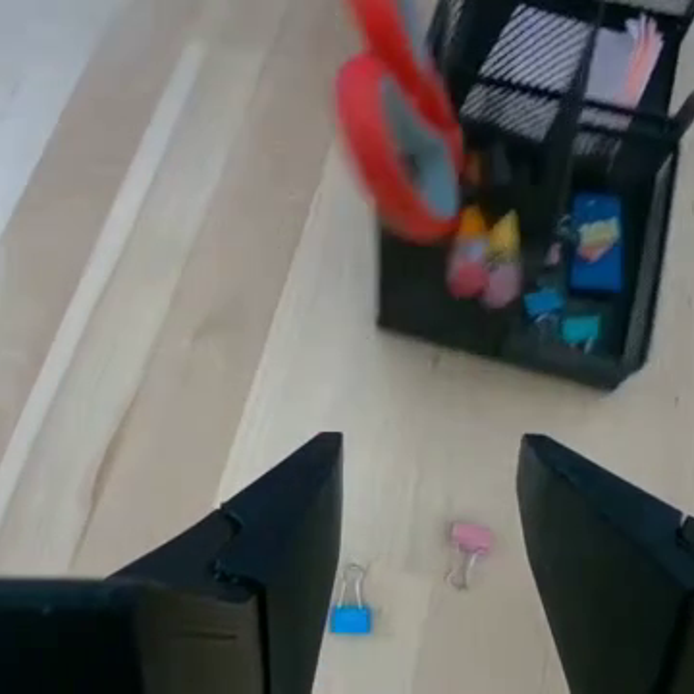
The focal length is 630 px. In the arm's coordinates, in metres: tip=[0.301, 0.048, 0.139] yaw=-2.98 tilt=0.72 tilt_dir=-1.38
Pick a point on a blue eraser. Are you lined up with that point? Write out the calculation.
Blue eraser: at (544, 301)
Going straight down, the gripper lands at: (409, 536)
Error right in the image ≈ 0.061 m
Error up in the image ≈ 0.096 m
Image right, in the arm's axes = (cos(yaw), sin(yaw)) = (cos(-2.98), sin(-2.98)) = (-0.987, -0.161)
Image up, in the arm's axes = (-sin(yaw), cos(yaw)) = (0.161, -0.987)
Move = error right × image right + error up × image up = 0.061 × (-0.987, -0.161) + 0.096 × (0.161, -0.987) = (-0.045, -0.105) m
Target = tip + move = (0.301, 0.048) + (-0.045, -0.105) = (0.256, -0.057) m
Length of the move = √((-0.045)² + (-0.105)²) = 0.114 m
Lined up (within 0.02 m)? 0.114 ≥ 0.02, so no
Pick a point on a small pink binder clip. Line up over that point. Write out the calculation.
Small pink binder clip: at (471, 536)
Going straight down, the gripper lands at: (409, 536)
Error right in the image ≈ 0.024 m
Error up in the image ≈ -0.001 m
Image right, in the arm's axes = (cos(yaw), sin(yaw)) = (cos(-2.98), sin(-2.98)) = (-0.987, -0.161)
Image up, in the arm's axes = (-sin(yaw), cos(yaw)) = (0.161, -0.987)
Move = error right × image right + error up × image up = 0.024 × (-0.987, -0.161) + (-0.001) × (0.161, -0.987) = (-0.024, -0.003) m
Target = tip + move = (0.301, 0.048) + (-0.024, -0.003) = (0.277, 0.045) m
Length of the move = √((-0.024)² + (-0.003)²) = 0.024 m
Lined up already (within 0.02 m)? 0.024 ≥ 0.02, so no
